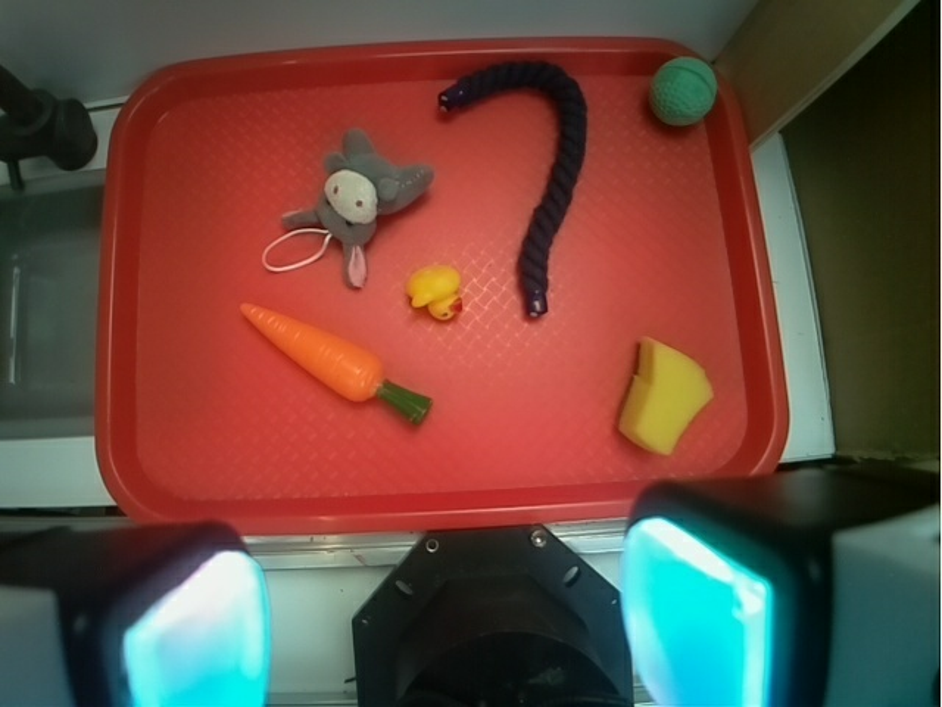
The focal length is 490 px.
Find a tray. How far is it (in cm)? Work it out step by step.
Pixel: (443, 472)
Endpoints: (101, 302), (767, 267)
Apparent size = sqrt((767 - 101)^2 + (302 - 267)^2) = 667 px
True size ≈ 39.1 cm
Depth = focal length * true size / apparent size = 490 * 39.1 / 667 = 28.7 cm
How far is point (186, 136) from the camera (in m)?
0.297
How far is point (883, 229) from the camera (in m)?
0.232
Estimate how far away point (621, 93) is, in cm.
29.8
